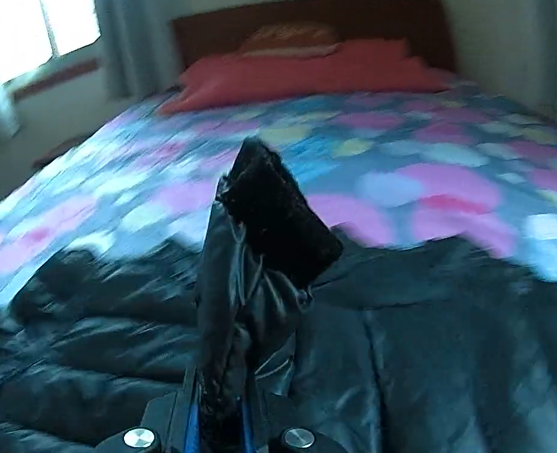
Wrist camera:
Figure out whether the spot at (421, 4) or the spot at (402, 159) is nearer the camera.

Closer: the spot at (402, 159)

Which is nearer in depth, the spot at (54, 83) or the spot at (65, 269)?

The spot at (65, 269) is nearer.

Quick one: depth of the spot at (117, 151)?

About 83.5 cm.

Out of the spot at (117, 344) and the spot at (294, 74), which one is the farther away?

The more distant is the spot at (294, 74).

